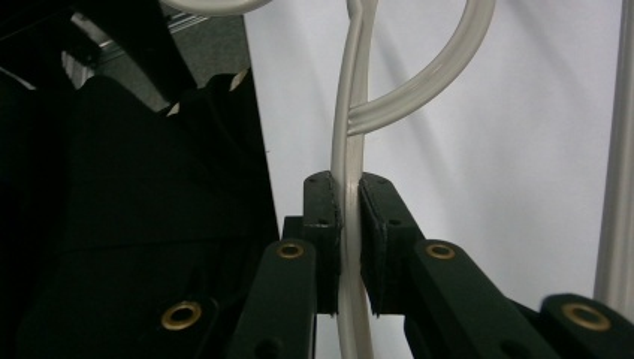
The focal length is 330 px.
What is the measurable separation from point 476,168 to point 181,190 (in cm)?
22.6

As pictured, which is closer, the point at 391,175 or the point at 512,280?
the point at 512,280

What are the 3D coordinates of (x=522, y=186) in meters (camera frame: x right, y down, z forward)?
(0.113, 0.004, 0.177)

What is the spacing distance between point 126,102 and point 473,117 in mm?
320

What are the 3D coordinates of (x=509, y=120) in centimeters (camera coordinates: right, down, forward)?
(11.5, -3.5, 19.3)

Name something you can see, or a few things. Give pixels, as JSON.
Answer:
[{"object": "hanger", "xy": [350, 150]}]

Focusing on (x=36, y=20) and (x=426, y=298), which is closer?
(x=426, y=298)

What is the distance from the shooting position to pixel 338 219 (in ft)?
0.283

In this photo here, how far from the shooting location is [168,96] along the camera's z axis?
1.787 ft

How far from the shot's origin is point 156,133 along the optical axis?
12.18 inches

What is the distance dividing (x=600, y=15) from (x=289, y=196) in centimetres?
22.6

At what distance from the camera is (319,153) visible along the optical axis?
0.705 ft

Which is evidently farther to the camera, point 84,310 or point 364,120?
point 84,310

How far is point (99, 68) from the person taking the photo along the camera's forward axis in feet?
4.799

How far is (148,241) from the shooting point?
245 mm

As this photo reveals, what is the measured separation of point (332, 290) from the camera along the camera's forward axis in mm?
79

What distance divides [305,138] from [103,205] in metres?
0.174

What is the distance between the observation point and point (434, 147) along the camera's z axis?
0.198 meters
